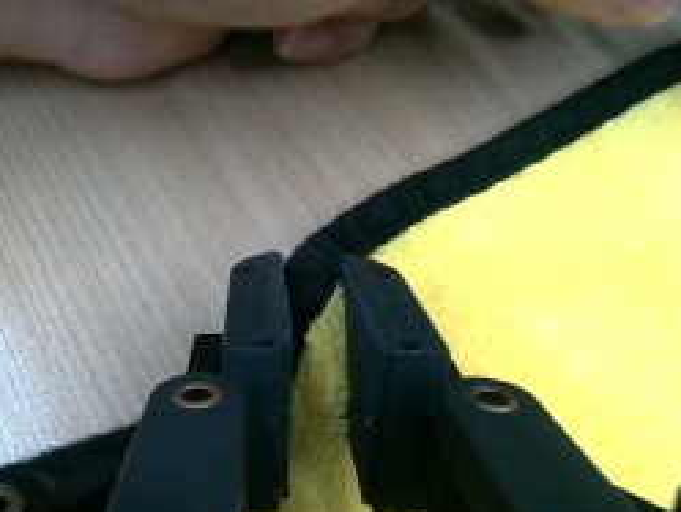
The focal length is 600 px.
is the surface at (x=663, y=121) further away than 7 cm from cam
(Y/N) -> Y
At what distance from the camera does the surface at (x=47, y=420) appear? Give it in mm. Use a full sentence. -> Looking through the camera, the surface at (x=47, y=420) is about 101 mm away.
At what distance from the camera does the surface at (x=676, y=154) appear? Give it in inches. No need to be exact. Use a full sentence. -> From the viewpoint of this photo, the surface at (x=676, y=154) is 6 in away.
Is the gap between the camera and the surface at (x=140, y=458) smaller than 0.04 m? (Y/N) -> N
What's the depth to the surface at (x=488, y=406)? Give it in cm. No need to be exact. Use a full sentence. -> The camera sees the surface at (x=488, y=406) at a depth of 7 cm.
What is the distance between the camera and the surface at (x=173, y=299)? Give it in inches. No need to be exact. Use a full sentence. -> The surface at (x=173, y=299) has a depth from the camera of 5 in.
